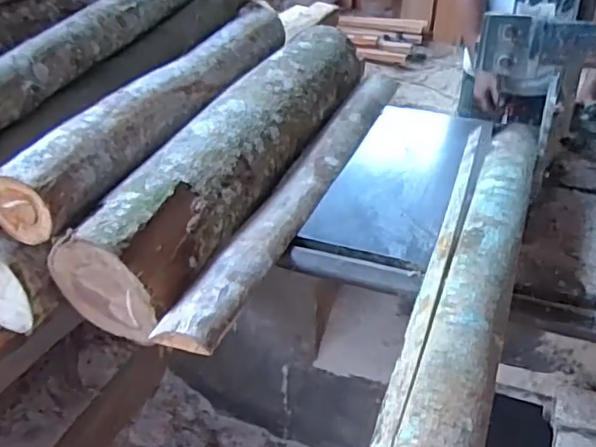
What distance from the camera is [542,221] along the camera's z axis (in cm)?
119.3

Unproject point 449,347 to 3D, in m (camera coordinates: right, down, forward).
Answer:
(0.186, 0.153, 0.747)

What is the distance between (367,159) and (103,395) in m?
0.849

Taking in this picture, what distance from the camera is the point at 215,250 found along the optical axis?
111.7 centimetres

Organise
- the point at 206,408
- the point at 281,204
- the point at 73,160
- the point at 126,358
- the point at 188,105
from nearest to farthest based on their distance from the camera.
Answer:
the point at 73,160 < the point at 281,204 < the point at 188,105 < the point at 126,358 < the point at 206,408

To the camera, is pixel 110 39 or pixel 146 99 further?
pixel 110 39

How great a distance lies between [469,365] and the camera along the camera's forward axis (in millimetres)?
728

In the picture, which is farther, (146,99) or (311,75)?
(311,75)

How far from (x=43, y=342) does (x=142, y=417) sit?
0.472 m

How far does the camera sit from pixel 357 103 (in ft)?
5.347

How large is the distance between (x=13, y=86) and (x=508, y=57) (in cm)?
88.9

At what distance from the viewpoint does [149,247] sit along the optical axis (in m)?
1.003

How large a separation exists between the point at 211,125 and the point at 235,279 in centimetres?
38.9

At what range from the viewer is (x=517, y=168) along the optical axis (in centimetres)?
110.5

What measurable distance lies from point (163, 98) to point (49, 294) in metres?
0.466

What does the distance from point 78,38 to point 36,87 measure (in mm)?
180

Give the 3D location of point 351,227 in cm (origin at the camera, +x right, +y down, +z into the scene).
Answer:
(10.7, 0.9, 119.9)

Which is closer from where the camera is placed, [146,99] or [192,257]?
[192,257]

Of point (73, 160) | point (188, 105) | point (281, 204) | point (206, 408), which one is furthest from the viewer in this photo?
point (206, 408)

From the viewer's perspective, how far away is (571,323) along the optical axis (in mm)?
1009

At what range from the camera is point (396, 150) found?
1.542 m

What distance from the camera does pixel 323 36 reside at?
1724mm

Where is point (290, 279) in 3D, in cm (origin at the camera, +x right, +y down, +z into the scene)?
(-1.6, 11.9, 128.5)
